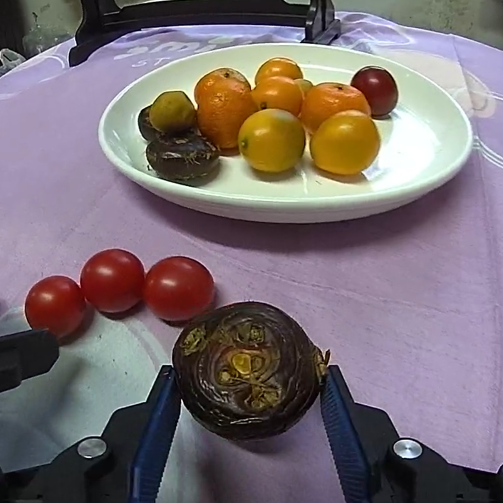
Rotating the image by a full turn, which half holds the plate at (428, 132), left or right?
right
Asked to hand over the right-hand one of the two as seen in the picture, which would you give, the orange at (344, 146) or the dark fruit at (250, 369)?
the orange
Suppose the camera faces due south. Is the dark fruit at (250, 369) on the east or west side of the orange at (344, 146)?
east
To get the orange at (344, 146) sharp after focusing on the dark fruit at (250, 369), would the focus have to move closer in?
no
